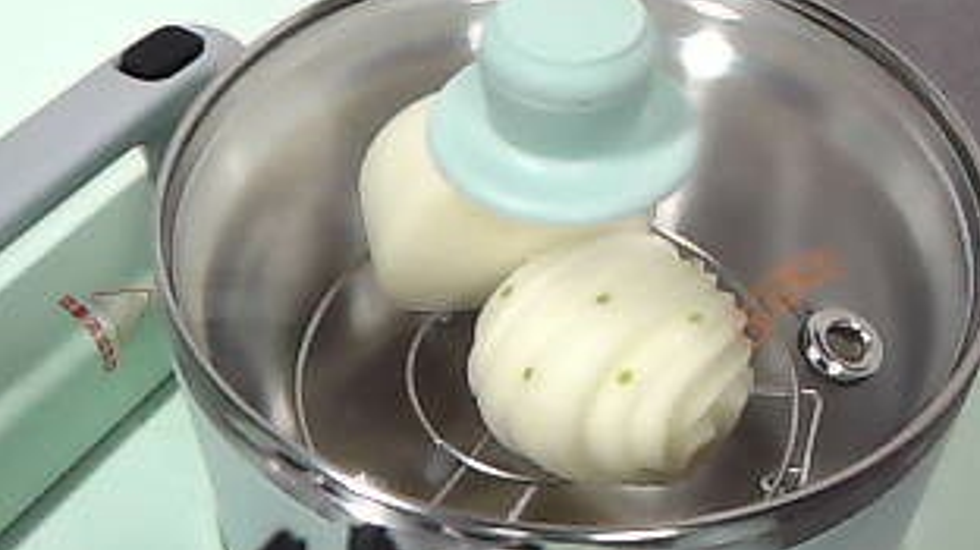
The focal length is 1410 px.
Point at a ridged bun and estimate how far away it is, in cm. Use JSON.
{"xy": [610, 359], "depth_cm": 27.1}
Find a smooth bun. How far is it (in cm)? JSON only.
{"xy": [422, 205], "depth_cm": 30.7}
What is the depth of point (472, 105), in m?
0.254
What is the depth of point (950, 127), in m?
0.270
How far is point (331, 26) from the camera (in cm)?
30.9
